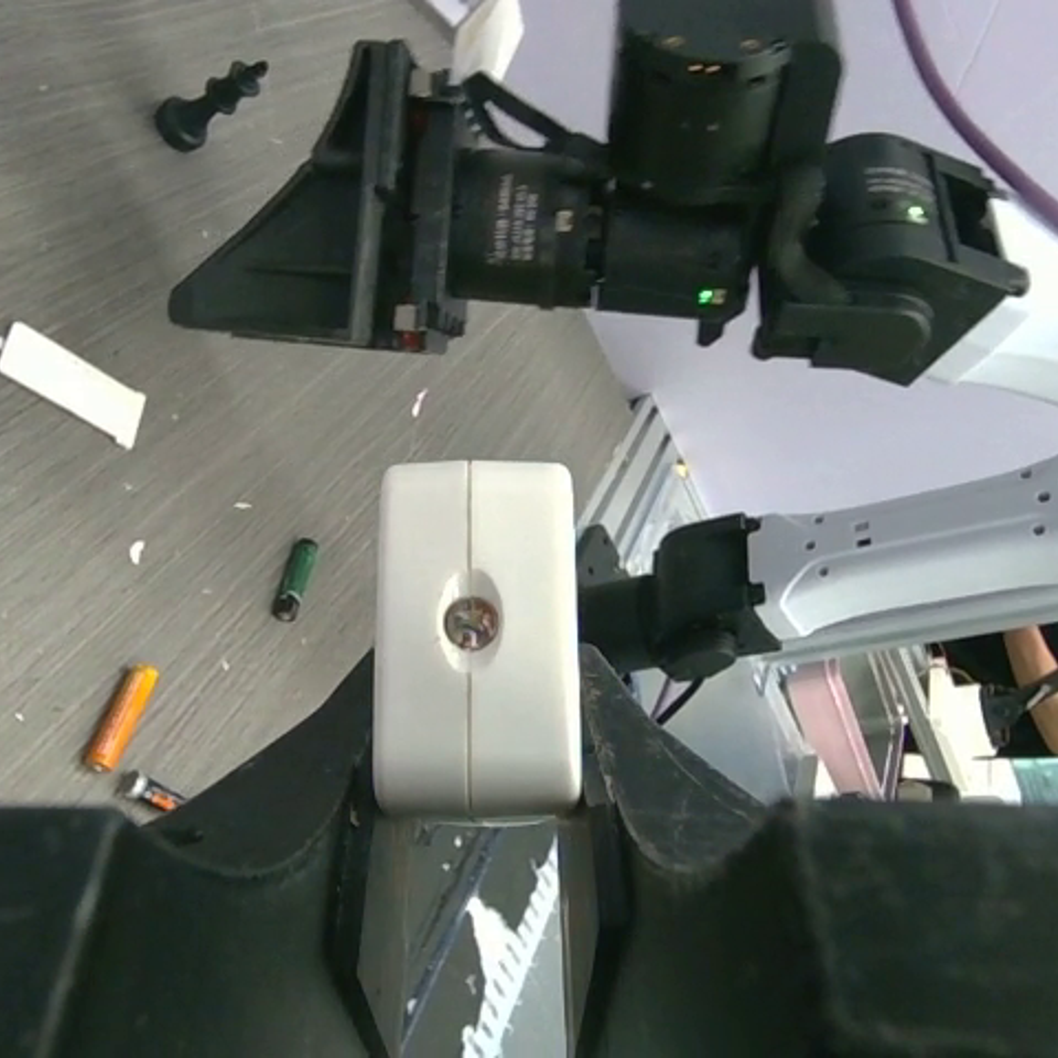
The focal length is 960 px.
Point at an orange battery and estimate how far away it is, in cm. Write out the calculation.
Location: (137, 684)
Opposite edges: (94, 770), (150, 665)
Size in the image = sqrt((150 - 94)^2 + (770 - 665)^2) = 119 px
True size: about 4.4 cm
Depth = focal length * true size / size in the image = 960 * 4.4 / 119 = 35.5 cm
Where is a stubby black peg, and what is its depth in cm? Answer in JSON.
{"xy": [184, 115], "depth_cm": 45.6}
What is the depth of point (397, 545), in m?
0.09
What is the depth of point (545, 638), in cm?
9.0
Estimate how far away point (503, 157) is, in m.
0.34
